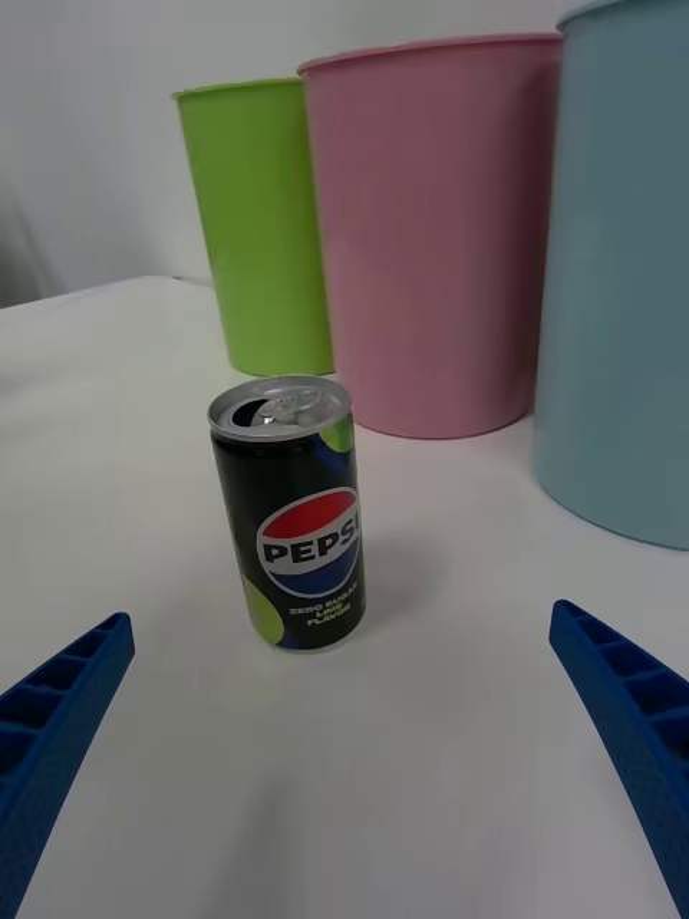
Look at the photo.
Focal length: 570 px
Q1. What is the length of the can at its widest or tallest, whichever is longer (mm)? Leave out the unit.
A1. 111

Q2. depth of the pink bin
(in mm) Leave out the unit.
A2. 301

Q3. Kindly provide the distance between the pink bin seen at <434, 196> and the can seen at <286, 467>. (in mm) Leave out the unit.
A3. 196

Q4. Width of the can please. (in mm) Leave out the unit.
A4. 48

